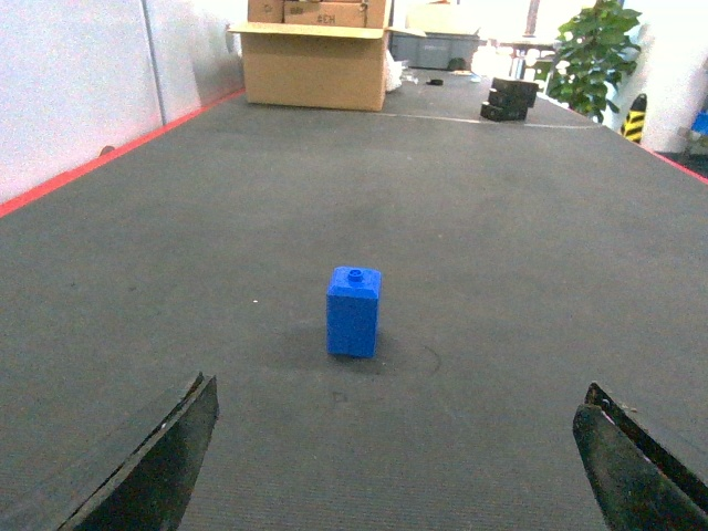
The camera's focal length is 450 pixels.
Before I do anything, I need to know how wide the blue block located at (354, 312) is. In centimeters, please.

Around 4.5 cm across.

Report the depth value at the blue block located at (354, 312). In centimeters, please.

Close to 39.3 cm.

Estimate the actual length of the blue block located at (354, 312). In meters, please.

I'd guess 0.083 m.

